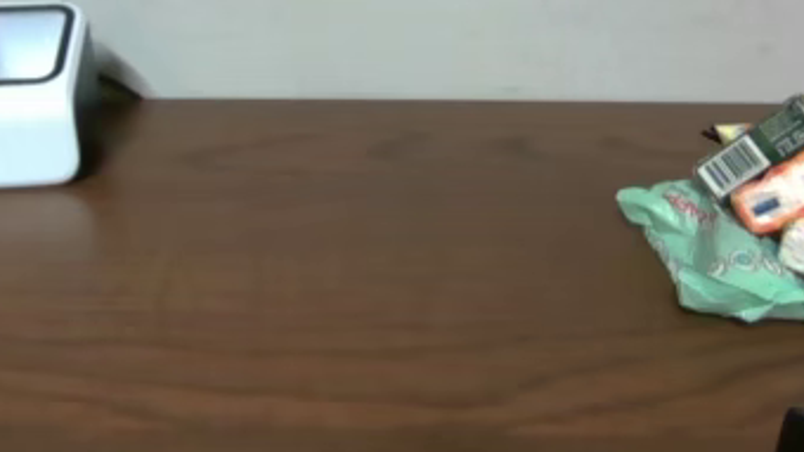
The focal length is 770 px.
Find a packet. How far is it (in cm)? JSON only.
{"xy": [731, 278], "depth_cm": 36.7}
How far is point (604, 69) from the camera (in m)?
0.597
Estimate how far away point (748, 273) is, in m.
0.365
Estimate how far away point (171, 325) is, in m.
0.378
